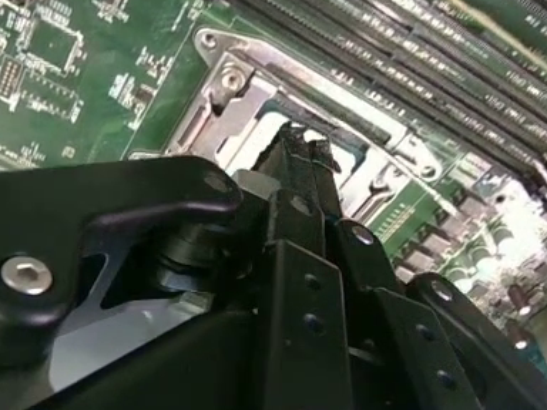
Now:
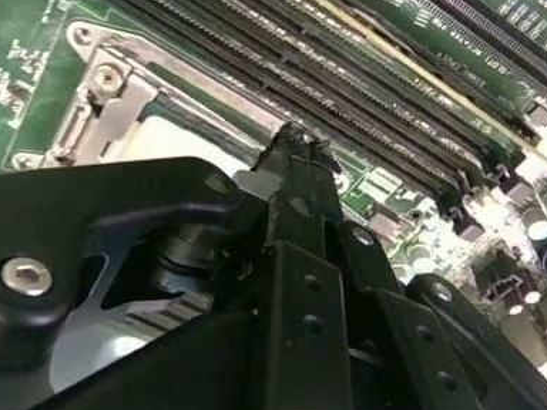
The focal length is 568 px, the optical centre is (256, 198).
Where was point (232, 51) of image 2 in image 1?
[345, 52]
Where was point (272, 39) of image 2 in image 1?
[382, 39]
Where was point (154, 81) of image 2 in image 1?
[273, 81]
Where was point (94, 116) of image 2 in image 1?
[214, 114]
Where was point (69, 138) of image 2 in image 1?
[188, 137]
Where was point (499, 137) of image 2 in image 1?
out of view
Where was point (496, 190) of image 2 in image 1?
out of view
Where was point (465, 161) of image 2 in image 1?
out of view
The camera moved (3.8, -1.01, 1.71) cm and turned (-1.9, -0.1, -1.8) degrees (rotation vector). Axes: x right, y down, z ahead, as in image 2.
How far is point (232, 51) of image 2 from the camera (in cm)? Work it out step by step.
Match in image 1: (345, 52)
Lens distortion: small
Without the rotation = (345, 52) rotated by (1.9, 0.1, 1.8) degrees = (352, 35)
Disparity in x = 352 - 232 = 120 px
Pixels from centre = 352 - 256 = 96 px
Depth = (focal length * move right - pixels from centre * move ahead) / disparity = (568 * 3.8 - 96 * 1.71) / 120 = (2158.4 - 164.16) / 120 = 1994.24 / 120 = 16.6 cm
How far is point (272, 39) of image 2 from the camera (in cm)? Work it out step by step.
Match in image 1: (382, 39)
Lens distortion: small
Without the rotation = (382, 39) rotated by (1.9, 0.1, 1.8) degrees = (390, 23)
Disparity in x = 390 - 272 = 118 px
Pixels from centre = 390 - 256 = 134 px
Depth = (focal length * move right - pixels from centre * move ahead) / disparity = (568 * 3.8 - 134 * 1.71) / 118 = (2158.4 - 229.14) / 118 = 1929.26 / 118 = 16.3 cm
